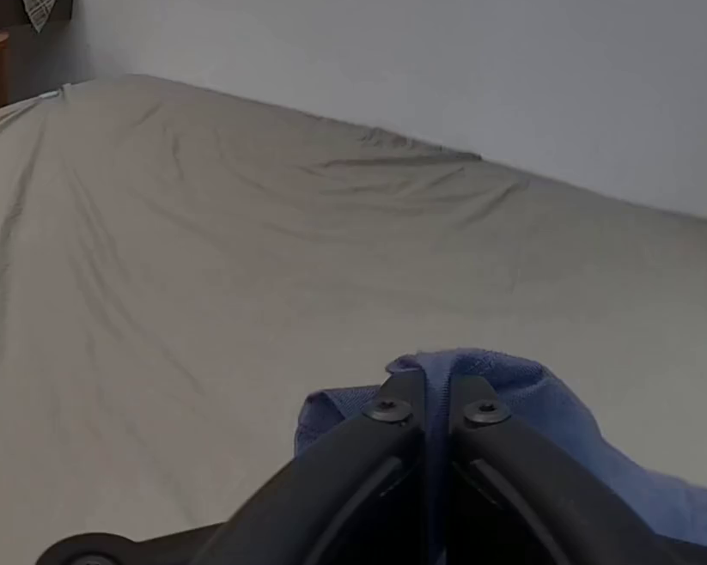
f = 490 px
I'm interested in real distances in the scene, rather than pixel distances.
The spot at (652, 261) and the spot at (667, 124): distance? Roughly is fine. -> 0.40 metres
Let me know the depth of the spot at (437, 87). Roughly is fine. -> 1.01 metres
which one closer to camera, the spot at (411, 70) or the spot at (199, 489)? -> The spot at (199, 489)
